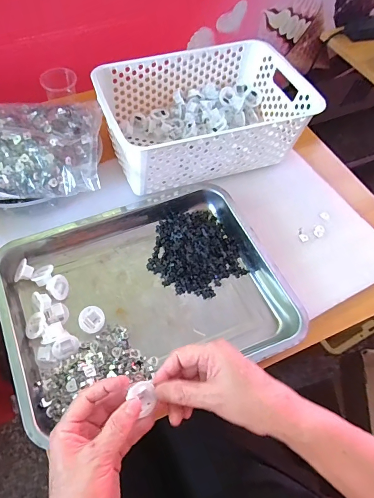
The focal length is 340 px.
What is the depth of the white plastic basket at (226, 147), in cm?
59.0
